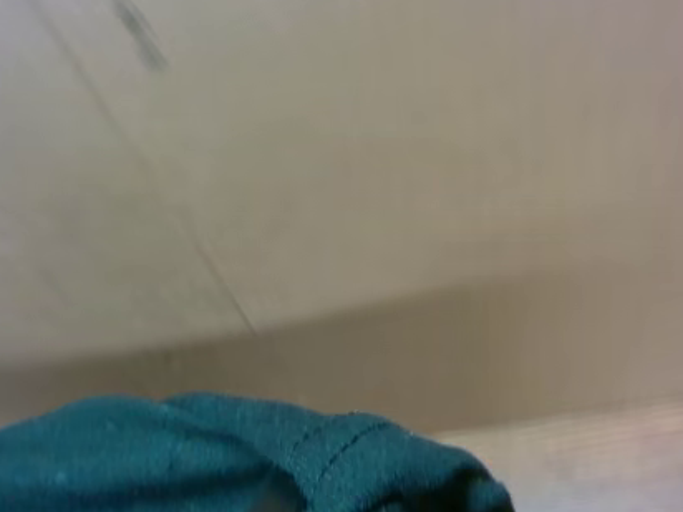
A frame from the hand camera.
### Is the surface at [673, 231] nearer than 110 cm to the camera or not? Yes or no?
Yes

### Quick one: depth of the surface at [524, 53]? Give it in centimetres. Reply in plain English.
The distance from the camera to the surface at [524, 53] is 35.3 cm.

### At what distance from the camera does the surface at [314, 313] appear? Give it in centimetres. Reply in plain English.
In this image, the depth of the surface at [314, 313] is roughly 51.8 cm.

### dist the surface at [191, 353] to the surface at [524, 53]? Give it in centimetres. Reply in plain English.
The direct distance between the surface at [191, 353] and the surface at [524, 53] works out to 41.2 cm.

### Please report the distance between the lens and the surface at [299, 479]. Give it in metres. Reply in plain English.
Measured from the camera, the surface at [299, 479] is 0.072 m away.

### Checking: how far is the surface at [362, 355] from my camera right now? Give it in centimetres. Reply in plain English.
Relative to the camera, the surface at [362, 355] sits at a depth of 56.4 cm.

